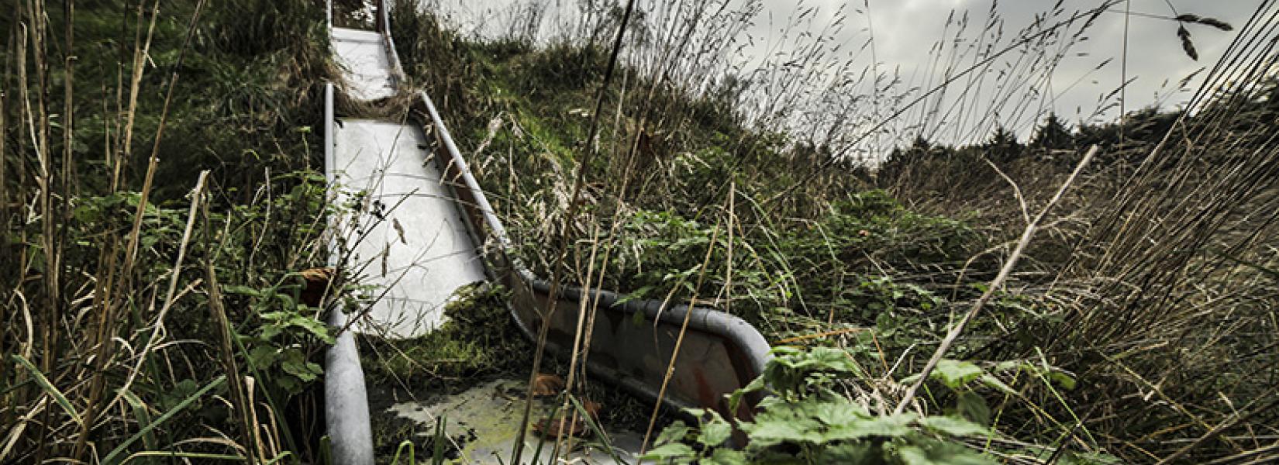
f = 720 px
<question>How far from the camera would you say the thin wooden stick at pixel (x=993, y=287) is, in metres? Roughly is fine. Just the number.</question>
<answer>1.4</answer>
